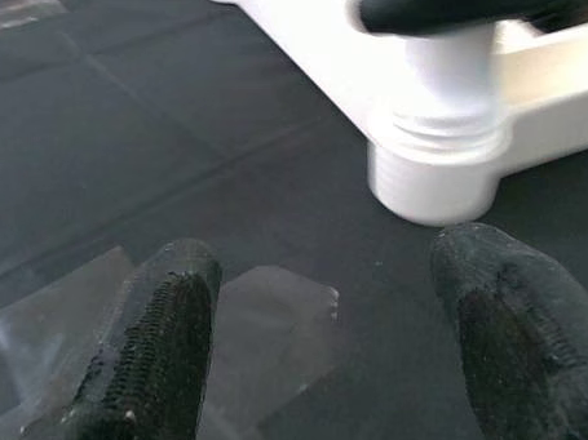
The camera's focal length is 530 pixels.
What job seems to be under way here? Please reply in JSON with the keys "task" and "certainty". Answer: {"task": "handling or assembling a white frame-like structure", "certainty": "low"}
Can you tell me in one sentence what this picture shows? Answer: Two dark, textured gripper fingers reach over a dark surface toward part of a white plastic-looking structure with a rounded corner post.
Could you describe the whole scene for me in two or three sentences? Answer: A white frame-like object with a cylindrical corner stands on a dark, creased surface, with a blurry black object over its top. Two dark, ribbed gripper fingers come in from the bottom of the view. Some clear, shiny patches that look like plastic film or tape lie on the surface near the left finger.
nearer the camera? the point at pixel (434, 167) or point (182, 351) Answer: Point (182, 351).
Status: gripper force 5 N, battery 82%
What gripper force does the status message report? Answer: 5 N
